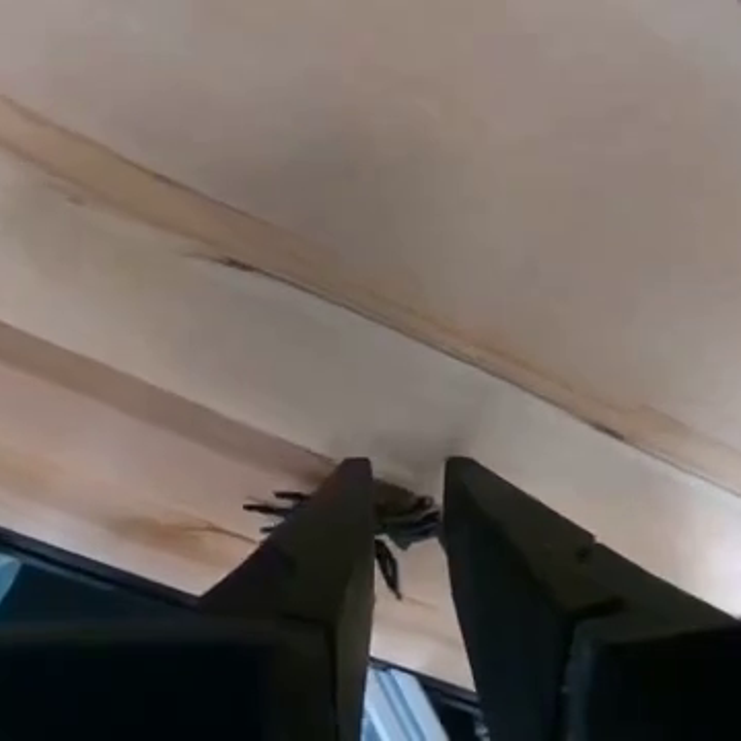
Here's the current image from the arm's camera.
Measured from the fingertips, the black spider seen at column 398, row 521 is 22 millimeters away.
